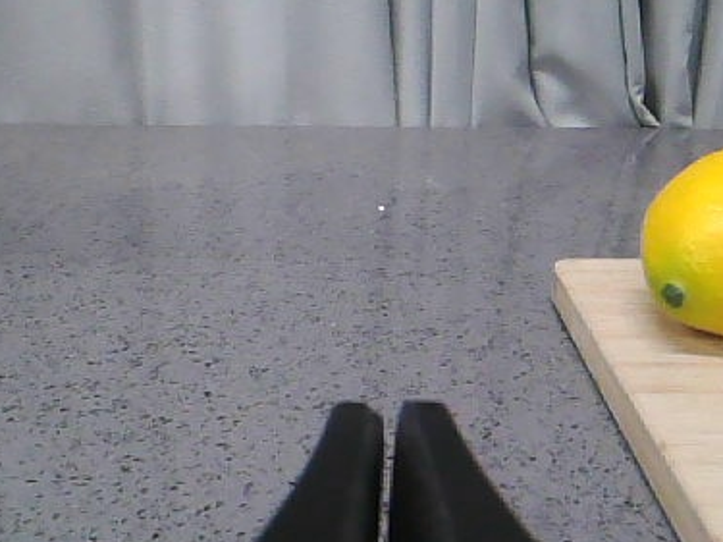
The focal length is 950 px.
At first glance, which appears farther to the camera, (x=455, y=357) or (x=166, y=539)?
(x=455, y=357)

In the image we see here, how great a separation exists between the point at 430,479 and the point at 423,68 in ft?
2.157

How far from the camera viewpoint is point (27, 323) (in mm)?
411

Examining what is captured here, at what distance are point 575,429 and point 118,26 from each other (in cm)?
51.8

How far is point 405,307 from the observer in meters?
0.423

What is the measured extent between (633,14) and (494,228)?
26.7 cm

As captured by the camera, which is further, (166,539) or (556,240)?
(556,240)

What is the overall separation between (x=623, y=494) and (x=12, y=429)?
20.3 centimetres

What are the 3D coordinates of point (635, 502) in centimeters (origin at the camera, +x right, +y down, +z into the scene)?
(8.3, 7.0, 29.3)

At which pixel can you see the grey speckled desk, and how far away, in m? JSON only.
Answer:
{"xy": [160, 319], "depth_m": 0.413}

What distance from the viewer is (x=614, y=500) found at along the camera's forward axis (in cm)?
29.5

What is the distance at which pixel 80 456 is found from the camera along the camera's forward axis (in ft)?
1.042

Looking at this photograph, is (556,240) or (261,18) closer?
(556,240)

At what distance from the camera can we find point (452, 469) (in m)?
0.097

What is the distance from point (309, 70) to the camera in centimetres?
72.4

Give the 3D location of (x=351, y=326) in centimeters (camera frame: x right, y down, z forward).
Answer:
(-0.4, 2.4, 40.7)

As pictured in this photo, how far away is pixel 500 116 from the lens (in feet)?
2.403

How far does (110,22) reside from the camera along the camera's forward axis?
710mm
